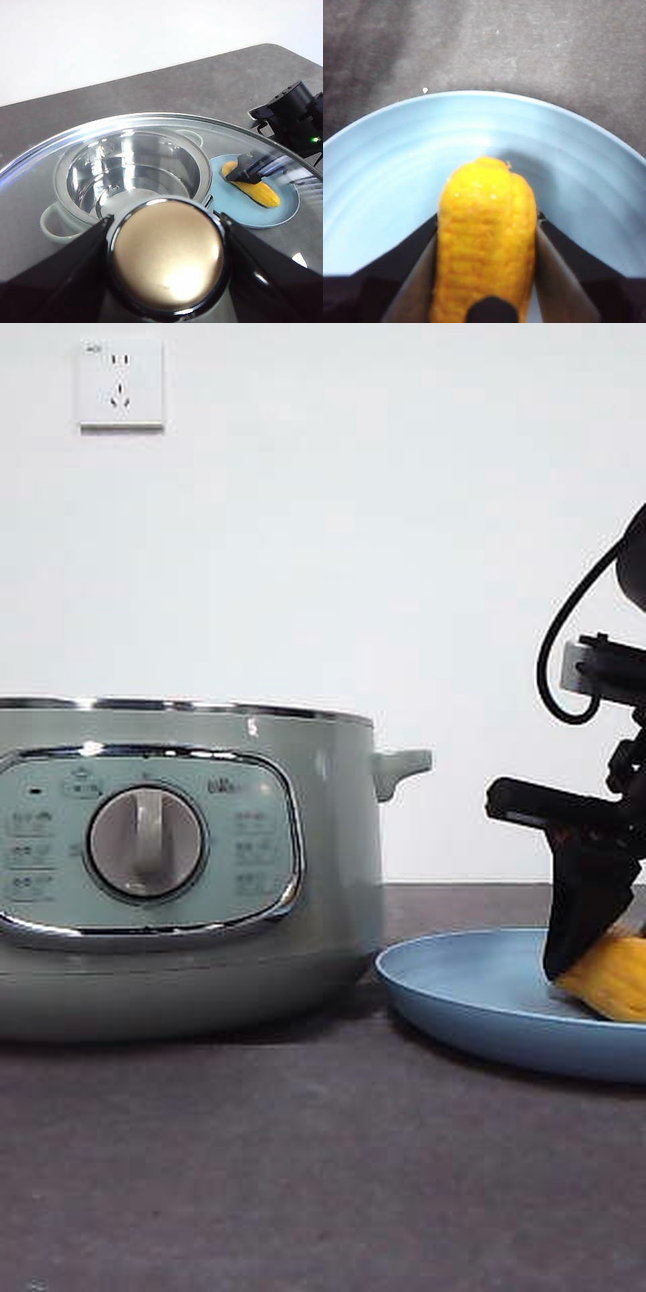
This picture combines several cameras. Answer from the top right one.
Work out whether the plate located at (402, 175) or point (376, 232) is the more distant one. the plate located at (402, 175)
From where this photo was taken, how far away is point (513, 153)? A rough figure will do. 0.14 metres
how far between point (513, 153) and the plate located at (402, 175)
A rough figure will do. 0.06 metres
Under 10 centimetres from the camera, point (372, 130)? no
